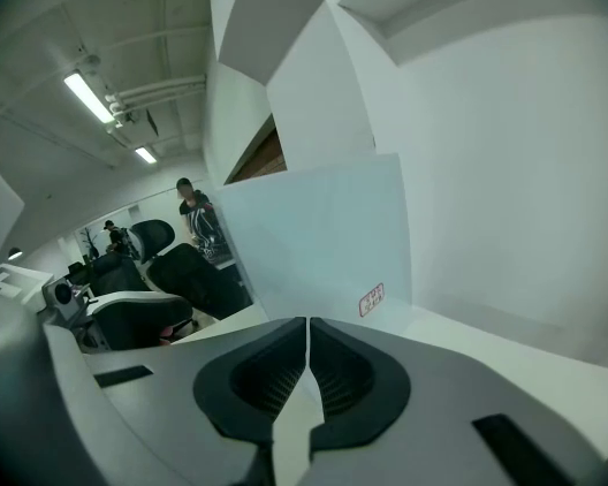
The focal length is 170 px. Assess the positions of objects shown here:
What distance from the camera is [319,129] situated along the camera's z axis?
393 millimetres

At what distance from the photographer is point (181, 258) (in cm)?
84.9

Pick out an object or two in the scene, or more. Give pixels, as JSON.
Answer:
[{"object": "small red-printed sticker", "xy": [371, 300]}]

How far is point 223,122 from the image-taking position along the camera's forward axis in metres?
1.379

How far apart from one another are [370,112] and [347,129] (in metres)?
0.065

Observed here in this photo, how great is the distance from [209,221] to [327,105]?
1264 millimetres

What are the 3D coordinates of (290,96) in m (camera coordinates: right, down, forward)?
(-0.046, -0.442, 0.425)

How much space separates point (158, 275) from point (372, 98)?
94.6 centimetres

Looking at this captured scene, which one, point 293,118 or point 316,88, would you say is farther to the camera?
point 293,118

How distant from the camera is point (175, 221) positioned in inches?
175.26

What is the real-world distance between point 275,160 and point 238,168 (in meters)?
0.918

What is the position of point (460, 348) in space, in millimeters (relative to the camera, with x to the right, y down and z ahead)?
(274, 195, 218)

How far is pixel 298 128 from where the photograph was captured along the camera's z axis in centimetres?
46.3

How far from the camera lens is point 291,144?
531 millimetres

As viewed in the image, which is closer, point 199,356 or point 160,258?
point 199,356

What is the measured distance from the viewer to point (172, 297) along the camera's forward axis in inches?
5.83

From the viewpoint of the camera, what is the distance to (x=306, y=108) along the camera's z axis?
0.395 meters

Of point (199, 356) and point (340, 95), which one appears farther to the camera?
point (340, 95)
